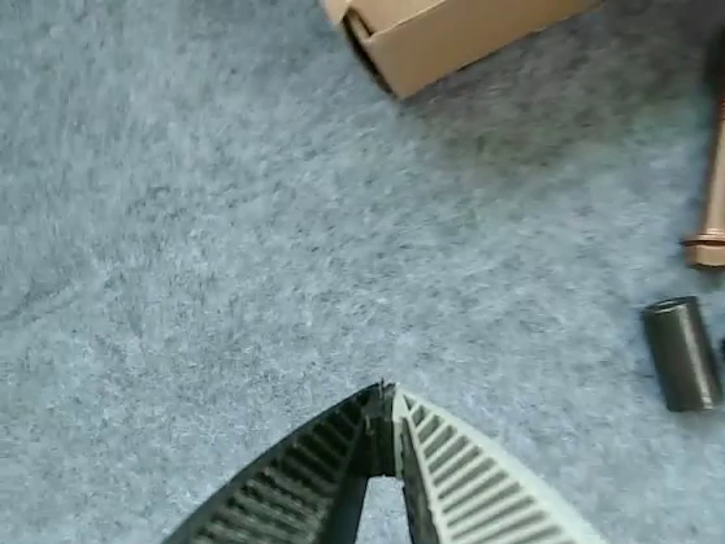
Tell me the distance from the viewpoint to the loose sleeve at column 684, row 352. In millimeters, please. 179 mm
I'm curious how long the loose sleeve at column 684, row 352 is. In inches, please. 1.4 in
